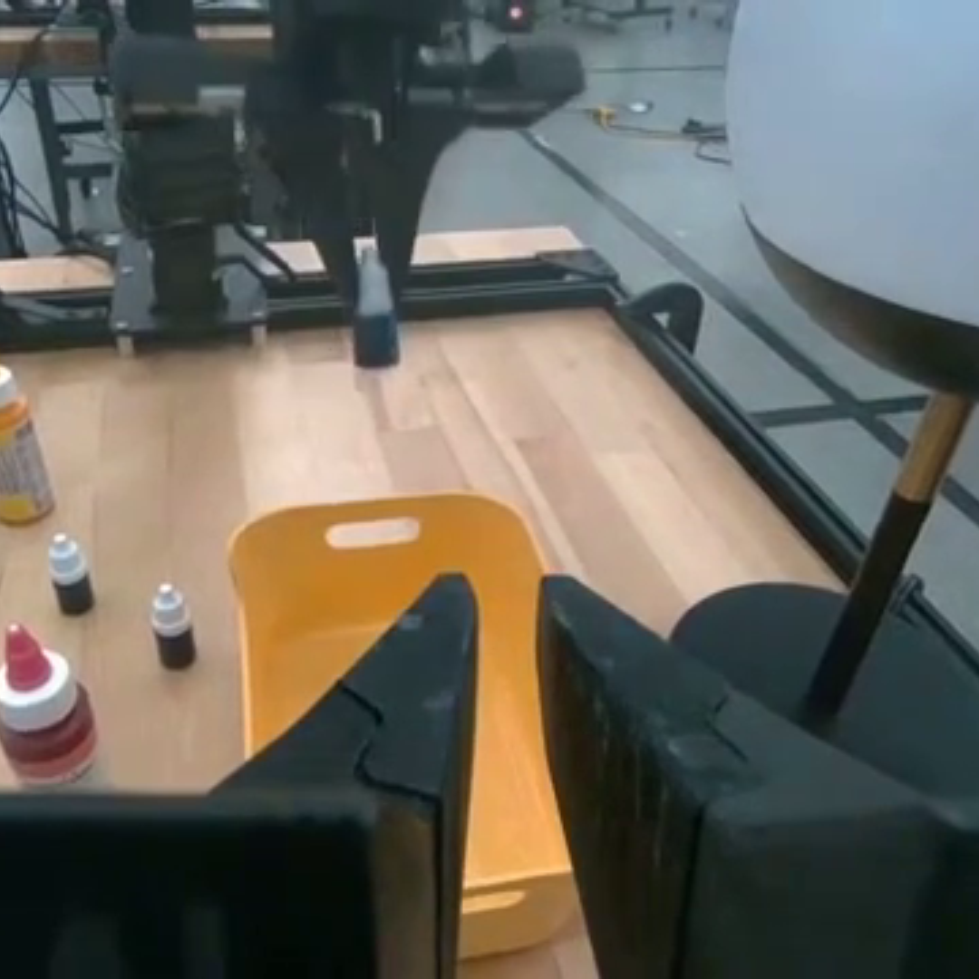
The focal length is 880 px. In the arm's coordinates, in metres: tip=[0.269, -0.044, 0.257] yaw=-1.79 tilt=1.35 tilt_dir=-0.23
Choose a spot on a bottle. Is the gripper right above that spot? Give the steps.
Bottle: pixel (373, 324)
Spot straight below the gripper: below the picture
Gap right in the picture ≈ -0.026 m
Gap up in the picture ≈ 0.248 m
Picture right, in the arm's axes = (cos(yaw), sin(yaw)) = (cos(-1.79), sin(-1.79)) = (-0.217, -0.976)
Picture up, in the arm's axes = (-sin(yaw), cos(yaw)) = (0.976, -0.217)
Move = gap right · picture right + gap up · picture up = -0.026 · (-0.217, -0.976) + 0.248 · (0.976, -0.217) = (0.248, -0.028) m
Target = tip + move = (0.269, -0.044) + (0.248, -0.028) = (0.517, -0.072) m
Distance to move = √(0.248² + (-0.028)²) = 0.250 m
Lined up (within 0.02 m)? 0.250 ≥ 0.02, so no
